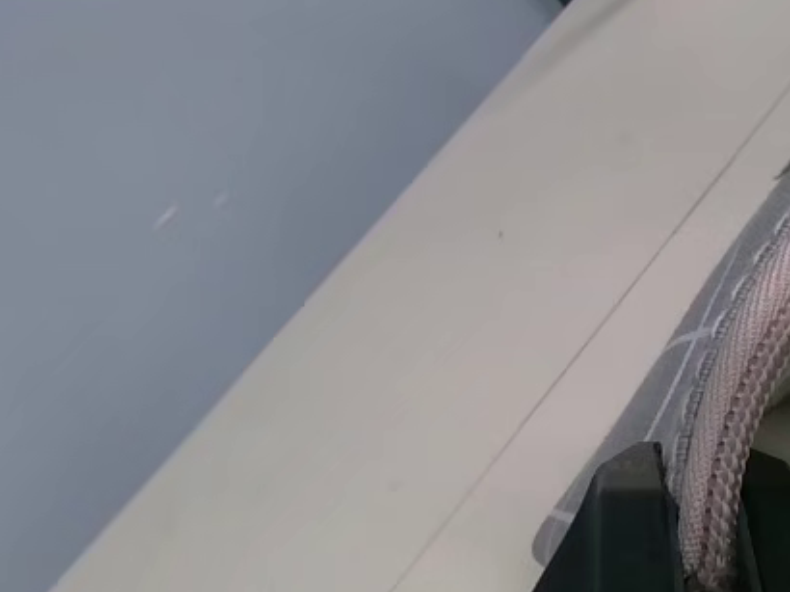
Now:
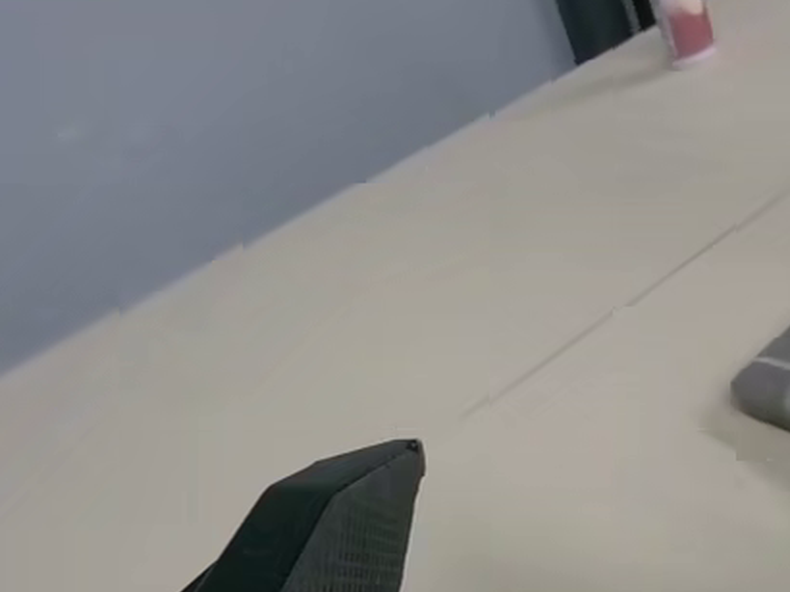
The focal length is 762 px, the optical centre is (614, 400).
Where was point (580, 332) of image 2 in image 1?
[592, 330]
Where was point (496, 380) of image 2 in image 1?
[520, 408]
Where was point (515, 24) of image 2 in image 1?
out of view
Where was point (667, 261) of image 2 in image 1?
[666, 221]
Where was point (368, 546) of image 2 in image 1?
on the gripper
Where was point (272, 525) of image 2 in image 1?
on the gripper
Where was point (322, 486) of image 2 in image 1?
on the gripper
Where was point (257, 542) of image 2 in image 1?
on the gripper
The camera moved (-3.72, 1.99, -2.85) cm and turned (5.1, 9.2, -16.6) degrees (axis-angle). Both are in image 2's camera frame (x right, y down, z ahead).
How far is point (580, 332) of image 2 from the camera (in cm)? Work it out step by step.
Match in image 1: (592, 330)
Lens distortion: small
With the camera's turn undone = (592, 330) rotated by (-5.1, -9.2, 16.6) degrees = (481, 375)
Shift in x = 481 - 580 = -99 px
Pixels from centre = 481 - 614 = -133 px
Depth = (focal length * move right - pixels from centre * move ahead) / shift = (762 * (-3.72) - (-133) * (-2.85)) / (-99) = (-2834.64 - 379.05) / (-99) = -3213.69 / (-99) = 32.5 cm
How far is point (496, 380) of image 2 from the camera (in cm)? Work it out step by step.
Match in image 1: (520, 408)
Lens distortion: small
With the camera's turn undone = (520, 408) rotated by (-5.1, -9.2, 16.6) degrees = (385, 430)
Shift in x = 385 - 496 = -111 px
Pixels from centre = 385 - 614 = -229 px
Depth = (focal length * move right - pixels from centre * move ahead) / shift = (762 * (-3.72) - (-229) * (-2.85)) / (-111) = (-2834.64 - 652.65) / (-111) = -3487.29 / (-111) = 31.4 cm
